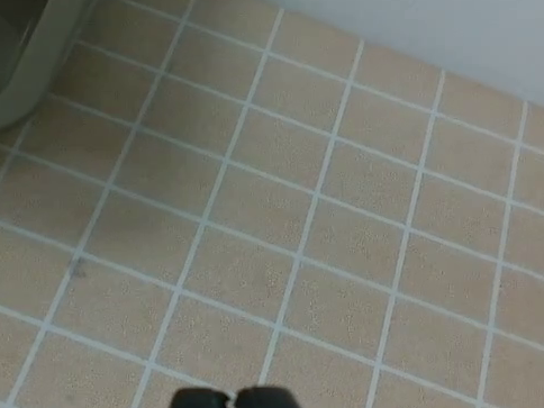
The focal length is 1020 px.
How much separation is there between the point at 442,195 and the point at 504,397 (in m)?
0.11

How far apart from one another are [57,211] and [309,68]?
0.17 metres

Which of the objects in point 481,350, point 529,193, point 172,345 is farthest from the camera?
point 529,193

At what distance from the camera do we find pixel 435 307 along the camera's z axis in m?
0.48

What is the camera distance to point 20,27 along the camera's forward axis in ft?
1.65

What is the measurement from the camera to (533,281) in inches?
19.97

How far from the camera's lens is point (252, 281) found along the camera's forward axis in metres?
0.46

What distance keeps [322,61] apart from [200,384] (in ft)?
0.66

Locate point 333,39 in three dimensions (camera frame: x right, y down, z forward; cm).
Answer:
(3.3, -9.0, 56.4)

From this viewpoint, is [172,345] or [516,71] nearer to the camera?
[172,345]

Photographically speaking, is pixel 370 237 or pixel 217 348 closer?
pixel 217 348

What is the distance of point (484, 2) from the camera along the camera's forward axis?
0.54m

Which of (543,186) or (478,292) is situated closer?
(478,292)

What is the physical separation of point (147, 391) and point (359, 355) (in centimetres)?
9.8

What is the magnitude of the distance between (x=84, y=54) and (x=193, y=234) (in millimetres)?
115

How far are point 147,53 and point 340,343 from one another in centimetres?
18.1

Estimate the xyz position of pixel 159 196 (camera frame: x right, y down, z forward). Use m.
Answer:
(-0.053, -0.004, 0.477)

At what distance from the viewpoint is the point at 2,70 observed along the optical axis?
485 millimetres

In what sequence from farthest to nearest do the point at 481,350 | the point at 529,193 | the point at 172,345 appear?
the point at 529,193
the point at 481,350
the point at 172,345

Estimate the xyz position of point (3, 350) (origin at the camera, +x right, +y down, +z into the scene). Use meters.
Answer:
(-0.110, 0.060, 0.414)

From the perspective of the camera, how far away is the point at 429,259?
1.636 feet

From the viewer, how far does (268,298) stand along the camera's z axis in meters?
0.46

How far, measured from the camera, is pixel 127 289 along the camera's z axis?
44.5 centimetres
